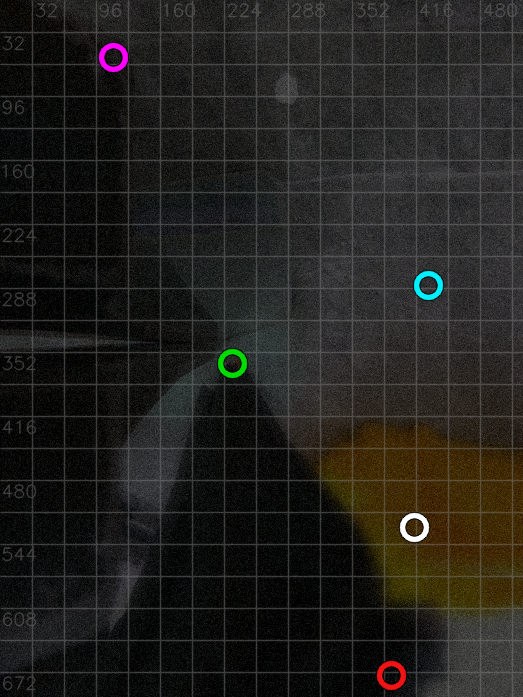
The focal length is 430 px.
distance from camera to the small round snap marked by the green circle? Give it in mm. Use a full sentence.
The scene depth at the small round snap marked by the green circle is 157 millimetres.
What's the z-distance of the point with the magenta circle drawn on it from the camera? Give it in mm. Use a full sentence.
In this image, the depth of the point with the magenta circle drawn on it is roughly 32 millimetres.
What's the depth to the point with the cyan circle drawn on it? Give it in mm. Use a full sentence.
The camera sees the point with the cyan circle drawn on it at a depth of 169 millimetres.
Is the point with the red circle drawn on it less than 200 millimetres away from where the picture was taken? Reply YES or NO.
YES.
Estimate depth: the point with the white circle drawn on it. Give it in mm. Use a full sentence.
The distance between the lens and the point with the white circle drawn on it is 201 millimetres.
